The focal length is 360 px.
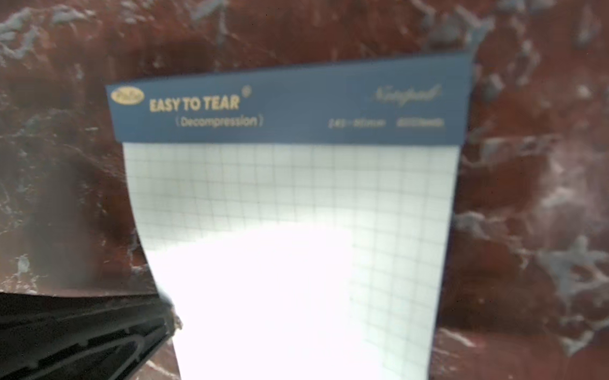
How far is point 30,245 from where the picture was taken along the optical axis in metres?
0.16

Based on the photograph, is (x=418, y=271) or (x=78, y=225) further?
(x=78, y=225)

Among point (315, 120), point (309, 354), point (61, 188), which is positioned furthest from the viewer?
point (61, 188)

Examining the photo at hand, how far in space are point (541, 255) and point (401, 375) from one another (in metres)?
0.04

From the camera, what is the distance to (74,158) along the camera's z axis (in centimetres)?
12.8

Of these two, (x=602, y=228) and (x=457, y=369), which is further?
(x=457, y=369)

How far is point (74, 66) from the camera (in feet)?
0.37

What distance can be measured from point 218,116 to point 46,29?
0.243 feet

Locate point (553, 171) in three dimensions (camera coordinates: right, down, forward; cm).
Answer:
(5.6, -0.4, 9.7)

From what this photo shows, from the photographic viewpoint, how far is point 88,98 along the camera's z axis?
0.12 meters

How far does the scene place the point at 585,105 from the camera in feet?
0.30

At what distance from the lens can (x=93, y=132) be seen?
0.12 metres

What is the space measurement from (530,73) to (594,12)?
1.3cm

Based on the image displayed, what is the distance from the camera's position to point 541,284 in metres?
0.11

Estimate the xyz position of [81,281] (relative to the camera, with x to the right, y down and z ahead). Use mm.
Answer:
(-108, 42, 157)

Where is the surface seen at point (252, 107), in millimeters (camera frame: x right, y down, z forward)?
(-13, -19, 89)

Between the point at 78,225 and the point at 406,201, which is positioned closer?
the point at 406,201

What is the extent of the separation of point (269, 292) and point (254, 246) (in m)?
0.01

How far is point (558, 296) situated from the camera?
109 millimetres

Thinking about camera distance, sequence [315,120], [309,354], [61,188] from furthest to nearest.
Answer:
[61,188] → [309,354] → [315,120]

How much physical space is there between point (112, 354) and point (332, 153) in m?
0.10

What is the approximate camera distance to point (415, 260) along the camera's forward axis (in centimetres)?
9.3
